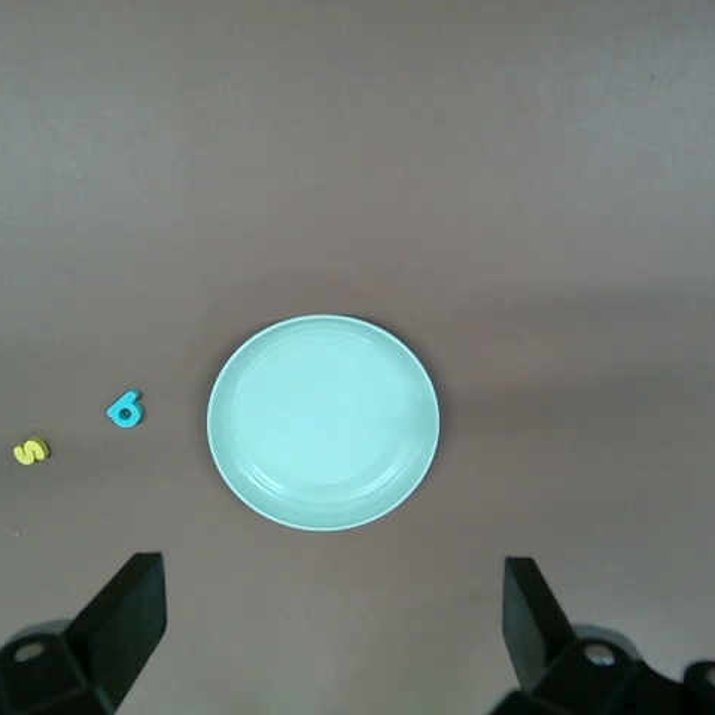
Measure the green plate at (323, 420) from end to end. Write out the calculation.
Physical size ≈ 19.9 cm
Edge pixels: (207, 423), (440, 423)
Apparent size = 440 - 207 = 233 px
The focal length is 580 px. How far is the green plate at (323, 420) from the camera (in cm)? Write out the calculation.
Distance from the camera = focal length · physical size / apparent size = 580 · 19.9 / 233 = 49.5 cm
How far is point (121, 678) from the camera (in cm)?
12.4
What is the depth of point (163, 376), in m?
0.499
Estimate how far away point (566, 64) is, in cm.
45.1
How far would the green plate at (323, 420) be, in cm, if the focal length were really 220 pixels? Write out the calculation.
Distance from the camera = focal length · physical size / apparent size = 220 · 19.9 / 233 = 18.8 cm
